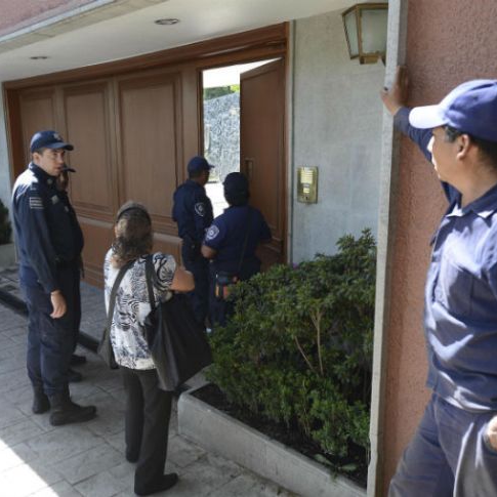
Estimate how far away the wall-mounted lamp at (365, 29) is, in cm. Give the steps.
Edge pixels: (364, 2), (364, 64)
Actual size ≈ 39.5 cm
Size in the image = 64 - 2 = 62 px
Focal length ≈ 540 px
Distance from the camera = focal length × actual size / size in the image = 540 × 39.5 / 62 = 344.0 cm
